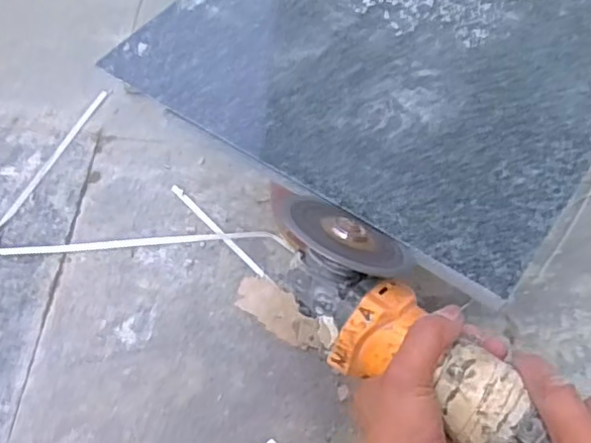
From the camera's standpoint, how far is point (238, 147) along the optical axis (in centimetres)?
51.4

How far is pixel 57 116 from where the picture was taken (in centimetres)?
98.9

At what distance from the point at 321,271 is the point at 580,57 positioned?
340 millimetres

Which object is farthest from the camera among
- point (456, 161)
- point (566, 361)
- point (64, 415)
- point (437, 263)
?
point (566, 361)

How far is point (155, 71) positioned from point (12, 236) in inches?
16.72

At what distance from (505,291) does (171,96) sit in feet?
1.03

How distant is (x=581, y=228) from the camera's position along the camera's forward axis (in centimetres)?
94.5

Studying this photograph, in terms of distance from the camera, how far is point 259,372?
76.2 centimetres

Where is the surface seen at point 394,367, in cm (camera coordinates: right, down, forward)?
(6.2, 9.3, 39.2)

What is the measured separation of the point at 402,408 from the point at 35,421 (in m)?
0.51

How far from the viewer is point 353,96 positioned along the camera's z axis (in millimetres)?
553

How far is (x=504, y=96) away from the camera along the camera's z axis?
0.57 meters

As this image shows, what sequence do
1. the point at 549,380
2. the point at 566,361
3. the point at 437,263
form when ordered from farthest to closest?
the point at 566,361 → the point at 437,263 → the point at 549,380

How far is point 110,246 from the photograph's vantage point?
2.799 feet

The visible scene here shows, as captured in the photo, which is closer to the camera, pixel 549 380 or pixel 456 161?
pixel 549 380

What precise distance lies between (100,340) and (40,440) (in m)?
0.14

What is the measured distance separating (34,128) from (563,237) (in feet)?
2.67

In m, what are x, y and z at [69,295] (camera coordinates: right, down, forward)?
(-0.304, 0.099, 0.802)

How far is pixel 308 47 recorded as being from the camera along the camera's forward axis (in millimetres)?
587

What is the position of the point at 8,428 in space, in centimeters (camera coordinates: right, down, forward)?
(-34.2, 24.7, 69.1)

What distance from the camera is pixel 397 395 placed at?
0.38m

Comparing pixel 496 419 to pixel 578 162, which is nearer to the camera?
pixel 496 419

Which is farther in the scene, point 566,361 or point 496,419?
point 566,361
